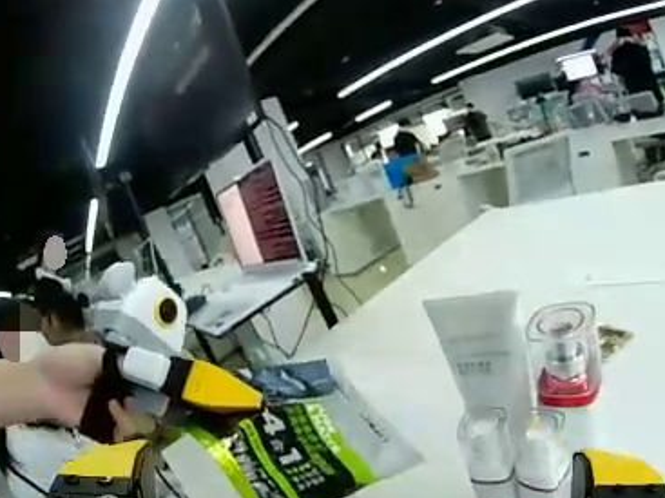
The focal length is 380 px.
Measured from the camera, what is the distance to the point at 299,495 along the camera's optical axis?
173 mm

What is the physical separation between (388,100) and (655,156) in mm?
4009

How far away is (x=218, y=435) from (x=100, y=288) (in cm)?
18.1

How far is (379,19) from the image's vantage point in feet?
12.420

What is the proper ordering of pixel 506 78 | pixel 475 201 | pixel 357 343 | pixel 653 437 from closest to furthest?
pixel 653 437, pixel 357 343, pixel 475 201, pixel 506 78

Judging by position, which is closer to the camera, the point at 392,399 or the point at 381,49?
the point at 392,399

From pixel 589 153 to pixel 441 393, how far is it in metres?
2.202

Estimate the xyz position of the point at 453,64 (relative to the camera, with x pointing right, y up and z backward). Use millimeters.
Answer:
(1859, 2937, -5300)

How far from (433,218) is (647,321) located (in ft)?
8.703

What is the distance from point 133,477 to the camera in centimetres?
8.2

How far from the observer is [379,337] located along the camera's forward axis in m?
0.657

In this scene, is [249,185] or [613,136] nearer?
[249,185]

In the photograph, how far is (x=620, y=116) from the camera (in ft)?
7.318

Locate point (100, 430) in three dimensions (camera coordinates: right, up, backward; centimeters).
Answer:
(-18.6, -13.9, -23.7)

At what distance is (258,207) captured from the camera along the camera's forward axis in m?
0.875

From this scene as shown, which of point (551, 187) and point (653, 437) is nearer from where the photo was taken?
point (653, 437)

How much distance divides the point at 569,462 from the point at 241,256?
0.958 metres

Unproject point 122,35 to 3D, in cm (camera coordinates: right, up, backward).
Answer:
(-161.5, 166.4, -227.3)

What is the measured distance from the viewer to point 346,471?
178mm

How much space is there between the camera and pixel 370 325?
727mm

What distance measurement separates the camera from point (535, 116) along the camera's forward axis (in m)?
4.768

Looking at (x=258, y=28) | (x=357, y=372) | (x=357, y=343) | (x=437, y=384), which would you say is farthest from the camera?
(x=258, y=28)

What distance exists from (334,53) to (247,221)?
13.875 feet
